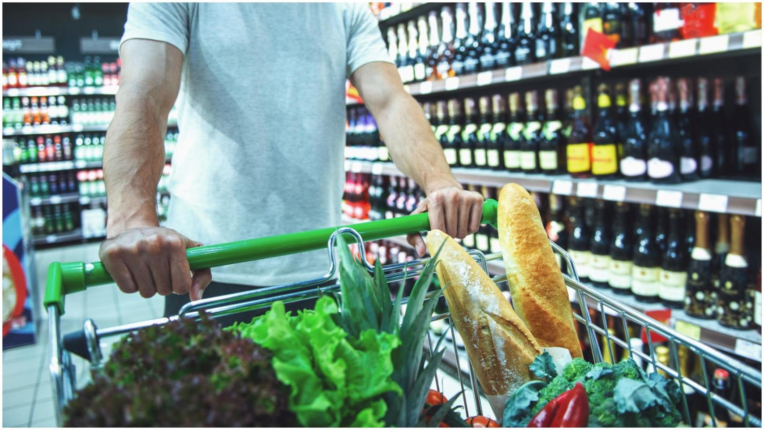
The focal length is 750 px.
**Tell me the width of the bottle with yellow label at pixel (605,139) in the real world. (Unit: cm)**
6.8 centimetres

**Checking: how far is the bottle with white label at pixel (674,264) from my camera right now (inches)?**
80.2 inches

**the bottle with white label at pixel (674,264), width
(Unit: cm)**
7.0 centimetres

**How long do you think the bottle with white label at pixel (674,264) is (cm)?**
26.8 centimetres

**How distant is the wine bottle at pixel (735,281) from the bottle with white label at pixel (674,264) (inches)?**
7.6 inches

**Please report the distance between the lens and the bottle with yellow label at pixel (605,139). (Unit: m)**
2.191 metres

